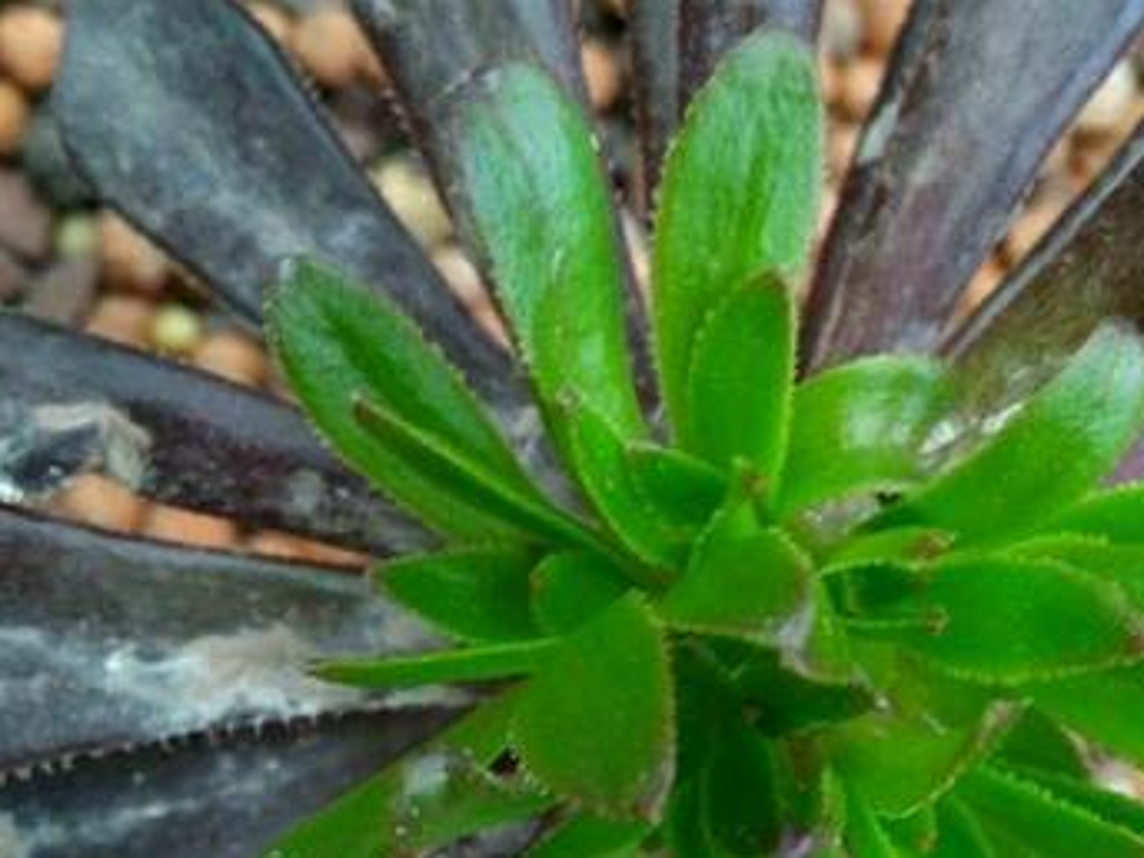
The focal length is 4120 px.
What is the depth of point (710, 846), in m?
0.28
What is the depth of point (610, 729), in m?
0.25
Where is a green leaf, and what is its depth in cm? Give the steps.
Pixel: (733, 197)
Edge pixels: (676, 433), (789, 38)
Span in pixels = sqrt((789 - 676)**2 + (433 - 38)**2) = 411 px
Physical span ~ 2.7 cm
Distance = focal length * physical span / span in pixels = 4120 * 2.7 / 411 = 27.1 cm
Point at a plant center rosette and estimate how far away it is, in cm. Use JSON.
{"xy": [866, 626], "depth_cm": 27.2}
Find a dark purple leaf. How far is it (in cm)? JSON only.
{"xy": [28, 650], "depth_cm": 29.8}
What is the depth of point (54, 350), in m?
0.29
